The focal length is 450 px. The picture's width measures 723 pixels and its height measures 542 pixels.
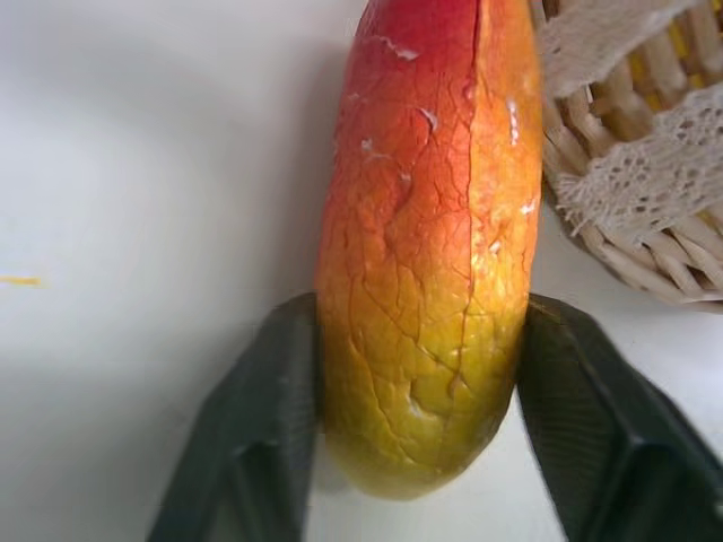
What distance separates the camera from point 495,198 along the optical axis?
73 millimetres

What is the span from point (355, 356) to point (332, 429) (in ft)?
0.052

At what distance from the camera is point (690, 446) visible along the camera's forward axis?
0.060 meters

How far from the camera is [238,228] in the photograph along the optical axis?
0.111 metres

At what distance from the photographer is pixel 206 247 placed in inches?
4.19

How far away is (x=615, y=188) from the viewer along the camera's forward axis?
0.132 metres

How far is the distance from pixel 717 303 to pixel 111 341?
0.578 feet

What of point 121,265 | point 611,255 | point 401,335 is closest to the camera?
point 401,335

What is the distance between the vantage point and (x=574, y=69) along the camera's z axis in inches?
4.65

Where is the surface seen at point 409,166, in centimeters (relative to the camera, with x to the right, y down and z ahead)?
(0.8, -1.8, 7.4)

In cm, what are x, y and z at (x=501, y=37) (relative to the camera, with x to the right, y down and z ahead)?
(2.4, -4.1, 7.7)

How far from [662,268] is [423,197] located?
10.9 cm

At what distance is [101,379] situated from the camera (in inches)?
3.67

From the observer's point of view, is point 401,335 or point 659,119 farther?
point 659,119

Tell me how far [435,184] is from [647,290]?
0.117m

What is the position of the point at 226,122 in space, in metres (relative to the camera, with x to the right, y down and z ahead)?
(-0.035, -0.039, 0.116)

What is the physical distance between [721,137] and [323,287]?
102 millimetres

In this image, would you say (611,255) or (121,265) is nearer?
(121,265)

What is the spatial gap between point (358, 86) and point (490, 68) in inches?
0.97

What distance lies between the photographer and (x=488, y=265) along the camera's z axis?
72 mm

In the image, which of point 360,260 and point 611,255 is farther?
point 611,255

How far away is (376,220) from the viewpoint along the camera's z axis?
0.075 meters

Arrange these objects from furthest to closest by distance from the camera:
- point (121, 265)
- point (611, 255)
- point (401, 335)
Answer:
point (611, 255)
point (121, 265)
point (401, 335)
